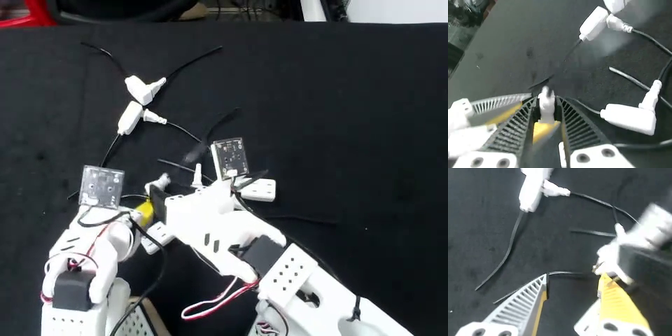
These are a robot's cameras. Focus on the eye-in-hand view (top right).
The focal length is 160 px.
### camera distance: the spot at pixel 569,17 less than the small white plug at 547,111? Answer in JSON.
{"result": false}

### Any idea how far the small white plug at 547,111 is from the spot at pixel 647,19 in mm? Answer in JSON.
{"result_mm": 205}

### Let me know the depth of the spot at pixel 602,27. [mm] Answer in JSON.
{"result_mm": 255}

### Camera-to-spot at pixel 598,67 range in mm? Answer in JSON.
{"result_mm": 241}

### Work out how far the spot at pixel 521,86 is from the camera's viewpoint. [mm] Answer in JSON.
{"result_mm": 326}

